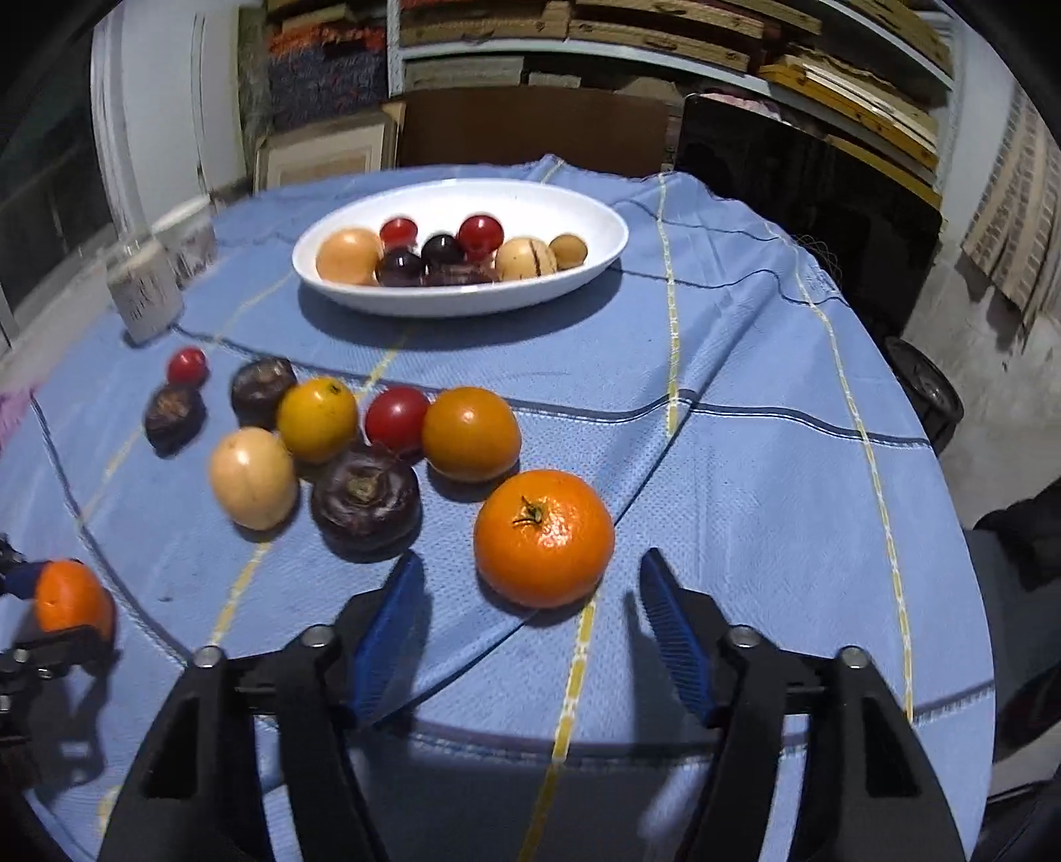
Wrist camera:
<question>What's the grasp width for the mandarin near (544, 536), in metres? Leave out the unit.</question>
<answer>0.044</answer>
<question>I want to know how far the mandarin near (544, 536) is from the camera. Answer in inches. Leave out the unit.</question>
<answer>4.5</answer>
